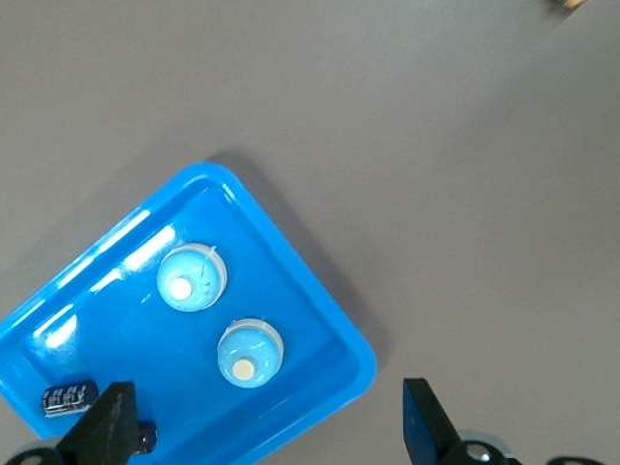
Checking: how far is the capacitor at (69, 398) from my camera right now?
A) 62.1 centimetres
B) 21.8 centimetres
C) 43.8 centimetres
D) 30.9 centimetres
C
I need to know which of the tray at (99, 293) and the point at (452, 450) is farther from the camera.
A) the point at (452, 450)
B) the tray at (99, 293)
B
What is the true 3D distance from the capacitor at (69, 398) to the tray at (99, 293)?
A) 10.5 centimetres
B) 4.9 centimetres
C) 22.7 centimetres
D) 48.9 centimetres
A
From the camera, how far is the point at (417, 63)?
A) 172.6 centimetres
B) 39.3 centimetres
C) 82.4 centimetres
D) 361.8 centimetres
B
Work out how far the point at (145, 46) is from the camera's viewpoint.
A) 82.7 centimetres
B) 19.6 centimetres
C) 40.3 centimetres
C
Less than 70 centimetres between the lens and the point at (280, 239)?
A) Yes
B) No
A
